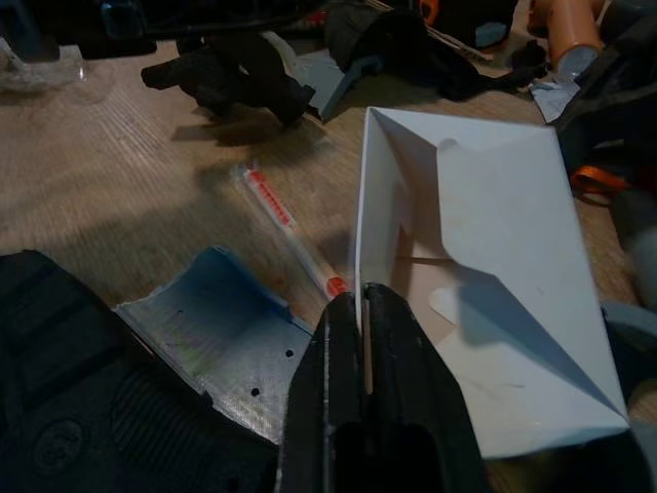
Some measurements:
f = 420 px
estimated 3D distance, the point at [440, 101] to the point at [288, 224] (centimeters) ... 16.3
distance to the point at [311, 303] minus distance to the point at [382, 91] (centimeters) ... -13.4
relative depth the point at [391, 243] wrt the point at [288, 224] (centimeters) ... -6.4
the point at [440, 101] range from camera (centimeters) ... 29.6
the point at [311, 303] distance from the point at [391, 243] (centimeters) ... 4.8
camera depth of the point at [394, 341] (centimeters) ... 7.8
